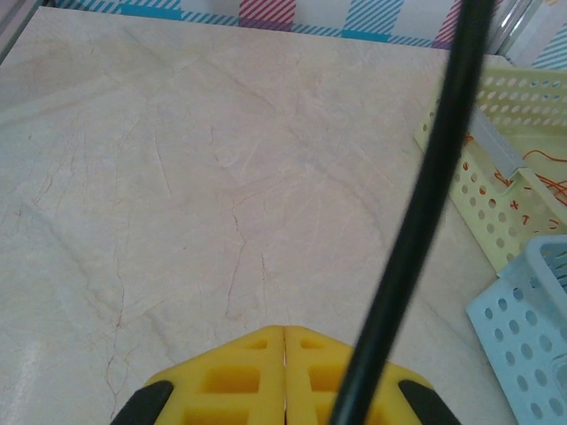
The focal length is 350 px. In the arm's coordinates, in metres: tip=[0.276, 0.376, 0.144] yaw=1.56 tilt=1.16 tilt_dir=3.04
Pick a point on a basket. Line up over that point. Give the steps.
Basket: pixel (518, 320)
Spot straight below the gripper: (284, 344)
Error right in the image ~ 0.161 m
Error up in the image ~ 0.051 m
Image right, in the arm's axes = (cos(yaw), sin(yaw)) = (cos(1.56), sin(1.56)) = (0.011, 1.000)
Image up, in the arm's axes = (-sin(yaw), cos(yaw)) = (-1.000, 0.011)
Move = error right * image right + error up * image up = 0.161 * (0.011, 1.000) + 0.051 * (-1.000, 0.011) = (-0.049, 0.162) m
Target = tip + move = (0.276, 0.376) + (-0.049, 0.162) = (0.227, 0.538) m
Distance to move = sqrt((-0.049)**2 + 0.162**2) = 0.169 m
Lined up already (within 0.02 m)? 0.169 >= 0.02, so no
